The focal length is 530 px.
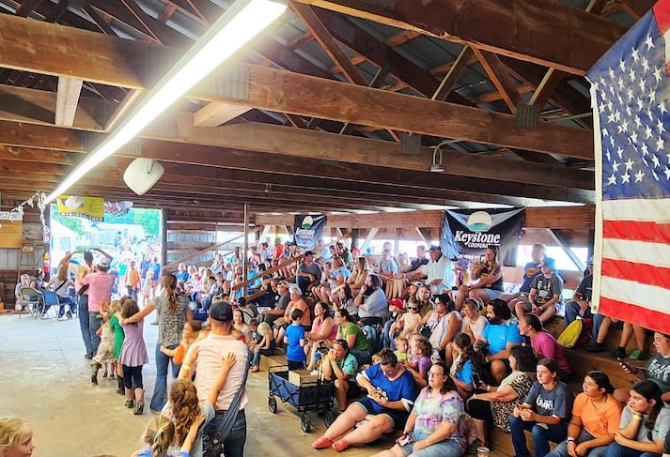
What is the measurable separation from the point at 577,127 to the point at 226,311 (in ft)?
17.1

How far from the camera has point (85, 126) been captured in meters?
5.72

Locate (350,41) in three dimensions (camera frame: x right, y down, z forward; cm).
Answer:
(17, -206, 615)

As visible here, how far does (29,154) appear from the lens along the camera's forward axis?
8.99m

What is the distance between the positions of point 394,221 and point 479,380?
34.8 feet

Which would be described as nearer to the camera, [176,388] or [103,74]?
[176,388]

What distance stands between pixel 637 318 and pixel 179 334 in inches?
228

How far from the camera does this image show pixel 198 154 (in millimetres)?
7898

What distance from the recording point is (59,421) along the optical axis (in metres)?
6.88

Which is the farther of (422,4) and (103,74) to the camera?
(103,74)

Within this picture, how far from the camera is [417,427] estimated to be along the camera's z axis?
18.7ft

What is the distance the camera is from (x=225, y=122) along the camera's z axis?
6010 millimetres

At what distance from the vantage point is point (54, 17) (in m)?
8.36

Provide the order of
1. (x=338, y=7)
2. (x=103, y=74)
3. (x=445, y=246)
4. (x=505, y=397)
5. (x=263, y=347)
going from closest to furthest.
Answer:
(x=338, y=7), (x=103, y=74), (x=505, y=397), (x=263, y=347), (x=445, y=246)

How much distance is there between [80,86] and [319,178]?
5.64 m

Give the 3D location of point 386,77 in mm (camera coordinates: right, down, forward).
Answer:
(697, -2025, 7455)

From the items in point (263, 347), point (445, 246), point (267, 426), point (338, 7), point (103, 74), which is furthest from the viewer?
point (445, 246)

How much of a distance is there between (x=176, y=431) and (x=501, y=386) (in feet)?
12.7

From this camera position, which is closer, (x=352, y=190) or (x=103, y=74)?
(x=103, y=74)

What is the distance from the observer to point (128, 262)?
2345 centimetres

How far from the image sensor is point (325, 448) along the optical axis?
6307 mm

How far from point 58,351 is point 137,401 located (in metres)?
5.22

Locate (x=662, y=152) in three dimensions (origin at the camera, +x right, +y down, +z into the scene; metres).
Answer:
(1.50, -0.33, 2.48)
